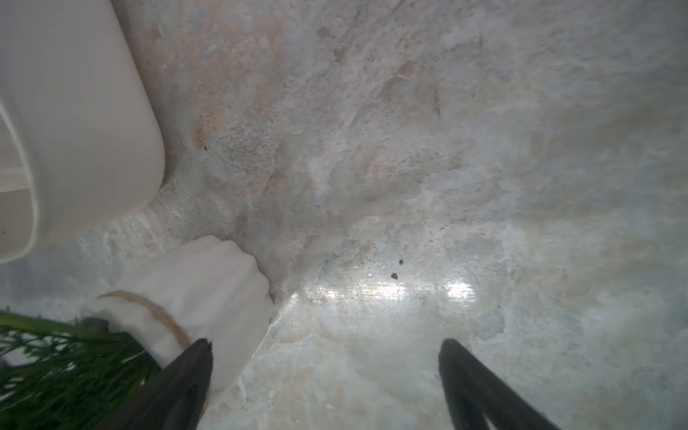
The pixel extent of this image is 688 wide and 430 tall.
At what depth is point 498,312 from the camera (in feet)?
0.446

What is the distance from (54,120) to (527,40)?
21.4cm

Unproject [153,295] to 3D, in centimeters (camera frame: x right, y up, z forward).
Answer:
(-8.8, -3.8, 12.1)

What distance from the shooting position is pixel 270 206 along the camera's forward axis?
6.21 inches

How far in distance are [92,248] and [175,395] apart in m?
0.226

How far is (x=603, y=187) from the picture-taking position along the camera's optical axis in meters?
0.108

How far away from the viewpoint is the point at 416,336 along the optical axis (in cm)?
15.4

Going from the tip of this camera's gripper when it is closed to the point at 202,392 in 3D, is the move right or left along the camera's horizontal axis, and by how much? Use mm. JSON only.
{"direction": "left", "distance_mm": 45}

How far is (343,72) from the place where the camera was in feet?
0.407

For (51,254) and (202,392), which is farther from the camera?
(51,254)

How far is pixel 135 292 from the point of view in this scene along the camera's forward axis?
0.119 m

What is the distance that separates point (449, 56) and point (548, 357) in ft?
0.523

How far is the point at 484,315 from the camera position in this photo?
0.139 meters

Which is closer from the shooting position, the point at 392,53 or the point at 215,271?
the point at 392,53

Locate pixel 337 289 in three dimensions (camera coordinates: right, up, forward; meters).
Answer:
(0.005, -0.046, 0.161)

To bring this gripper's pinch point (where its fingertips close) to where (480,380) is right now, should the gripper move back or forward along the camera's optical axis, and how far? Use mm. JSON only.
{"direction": "back", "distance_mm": 21}

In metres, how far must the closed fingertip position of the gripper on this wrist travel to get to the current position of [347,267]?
0.064

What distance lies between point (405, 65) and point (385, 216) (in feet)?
0.236

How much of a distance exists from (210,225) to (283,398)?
14.8 cm

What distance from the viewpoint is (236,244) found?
0.175 meters

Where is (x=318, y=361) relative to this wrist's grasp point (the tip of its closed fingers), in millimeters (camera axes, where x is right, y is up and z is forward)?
(-9, -52, 87)

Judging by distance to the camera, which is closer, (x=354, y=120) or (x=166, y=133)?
(x=354, y=120)

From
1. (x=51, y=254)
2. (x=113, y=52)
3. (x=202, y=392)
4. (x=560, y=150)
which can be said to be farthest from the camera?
(x=51, y=254)

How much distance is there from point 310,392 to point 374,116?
0.197 m

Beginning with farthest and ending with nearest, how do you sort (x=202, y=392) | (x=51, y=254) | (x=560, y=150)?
(x=51, y=254), (x=560, y=150), (x=202, y=392)

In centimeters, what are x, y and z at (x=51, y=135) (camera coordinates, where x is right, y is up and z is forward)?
(-12.8, 3.4, 11.1)

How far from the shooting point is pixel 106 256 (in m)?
0.216
